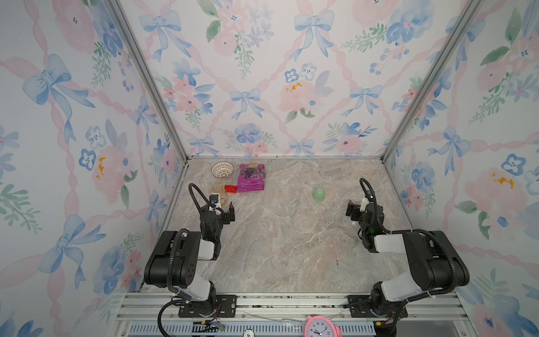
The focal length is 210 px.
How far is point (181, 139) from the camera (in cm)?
117.6
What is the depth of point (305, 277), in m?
0.829
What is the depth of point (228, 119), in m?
1.078
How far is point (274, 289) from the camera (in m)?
0.799
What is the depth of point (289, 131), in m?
1.140
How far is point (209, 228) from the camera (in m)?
0.702
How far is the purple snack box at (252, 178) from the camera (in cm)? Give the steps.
Physical size ≈ 14.6 cm
Endpoints: (237, 178), (266, 178)
Apparent size = 266 - 237 = 29 px
Distance = focal length · physical size / apparent size = 210 · 14.6 / 29 = 105.7 cm
